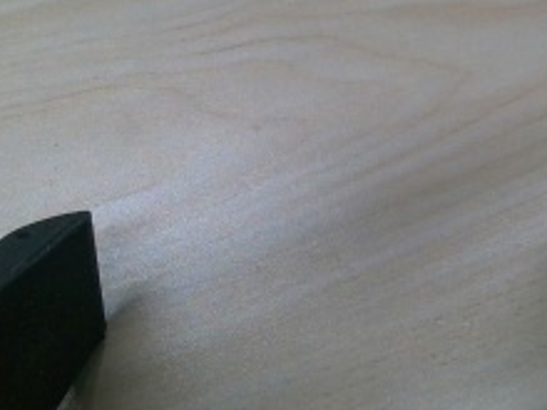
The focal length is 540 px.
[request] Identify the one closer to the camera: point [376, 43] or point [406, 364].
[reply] Point [406, 364].
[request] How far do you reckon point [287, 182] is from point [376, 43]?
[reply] 46 mm.
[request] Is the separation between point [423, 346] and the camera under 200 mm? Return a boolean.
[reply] True
